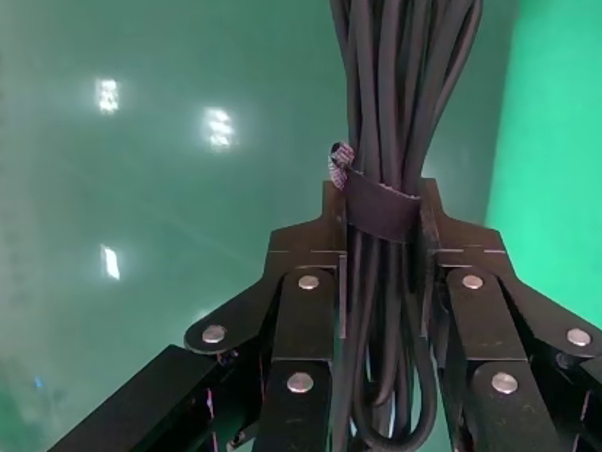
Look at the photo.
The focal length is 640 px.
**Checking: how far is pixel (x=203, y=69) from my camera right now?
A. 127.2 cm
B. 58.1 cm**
B.

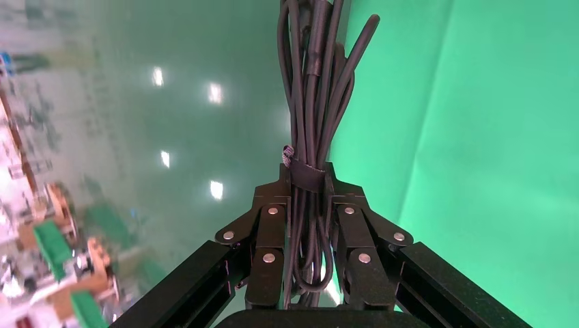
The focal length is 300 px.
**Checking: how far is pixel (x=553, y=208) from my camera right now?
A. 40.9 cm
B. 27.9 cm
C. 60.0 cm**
B.

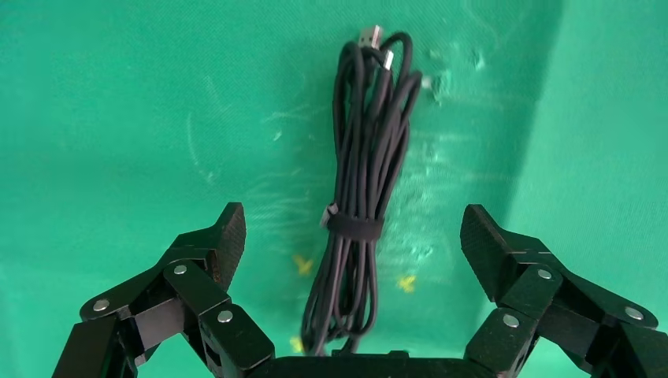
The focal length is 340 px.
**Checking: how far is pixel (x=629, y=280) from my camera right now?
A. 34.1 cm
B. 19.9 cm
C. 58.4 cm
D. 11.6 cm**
B.

